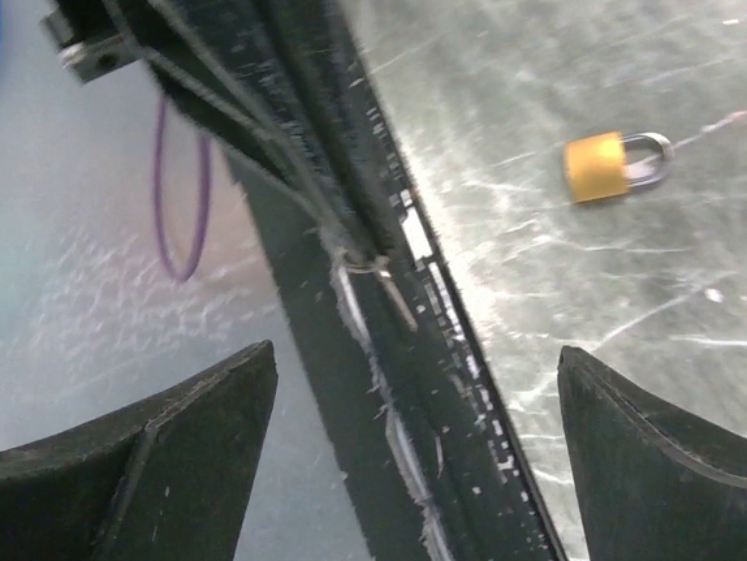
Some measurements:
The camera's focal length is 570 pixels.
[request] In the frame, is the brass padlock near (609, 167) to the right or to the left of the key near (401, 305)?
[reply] right
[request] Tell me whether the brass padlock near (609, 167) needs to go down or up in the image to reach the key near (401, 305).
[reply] down
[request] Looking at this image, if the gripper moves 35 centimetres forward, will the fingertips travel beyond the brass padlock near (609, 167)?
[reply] Yes
